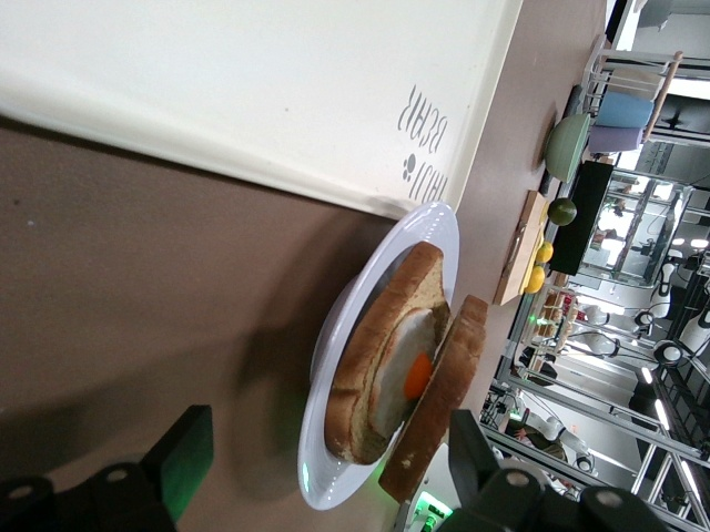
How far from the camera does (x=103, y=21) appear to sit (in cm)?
10.8

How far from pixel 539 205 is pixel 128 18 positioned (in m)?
0.926

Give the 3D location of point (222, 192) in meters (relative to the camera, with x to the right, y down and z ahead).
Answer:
(-0.051, -0.030, 0.162)

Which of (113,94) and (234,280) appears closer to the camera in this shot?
(113,94)

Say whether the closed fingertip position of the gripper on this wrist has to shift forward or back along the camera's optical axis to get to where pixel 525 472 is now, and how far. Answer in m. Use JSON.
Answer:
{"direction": "back", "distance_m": 0.056}

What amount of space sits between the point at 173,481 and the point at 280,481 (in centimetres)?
17.5

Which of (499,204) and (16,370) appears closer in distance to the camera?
(16,370)

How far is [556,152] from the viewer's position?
0.816 m

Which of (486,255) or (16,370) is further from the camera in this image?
(486,255)

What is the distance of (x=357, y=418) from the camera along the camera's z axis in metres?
0.257

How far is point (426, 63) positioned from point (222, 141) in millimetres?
176

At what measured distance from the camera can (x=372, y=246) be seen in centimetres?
29.1

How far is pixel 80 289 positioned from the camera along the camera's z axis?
12.6 centimetres

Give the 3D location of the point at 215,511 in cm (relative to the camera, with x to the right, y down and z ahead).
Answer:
(-7.5, 12.7, 22.4)

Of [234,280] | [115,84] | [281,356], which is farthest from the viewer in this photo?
[281,356]

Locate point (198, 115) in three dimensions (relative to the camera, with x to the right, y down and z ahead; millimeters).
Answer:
(-53, -51, 140)

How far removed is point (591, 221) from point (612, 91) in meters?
0.829

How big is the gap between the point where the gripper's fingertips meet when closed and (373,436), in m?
0.130

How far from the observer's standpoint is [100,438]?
0.148m

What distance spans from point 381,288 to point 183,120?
172 mm

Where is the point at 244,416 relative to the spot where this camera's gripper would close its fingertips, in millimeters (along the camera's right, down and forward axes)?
(-48, 13, 56)

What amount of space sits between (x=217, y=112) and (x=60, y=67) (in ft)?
0.165

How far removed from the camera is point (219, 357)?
0.621 feet

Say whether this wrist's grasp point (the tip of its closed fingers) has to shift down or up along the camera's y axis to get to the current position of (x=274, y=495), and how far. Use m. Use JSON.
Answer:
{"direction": "down", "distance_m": 0.084}

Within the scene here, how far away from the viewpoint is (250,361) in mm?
210

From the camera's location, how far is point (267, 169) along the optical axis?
176mm

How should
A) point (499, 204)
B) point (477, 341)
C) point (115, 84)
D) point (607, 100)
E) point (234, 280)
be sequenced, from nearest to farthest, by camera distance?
point (115, 84) → point (234, 280) → point (477, 341) → point (499, 204) → point (607, 100)
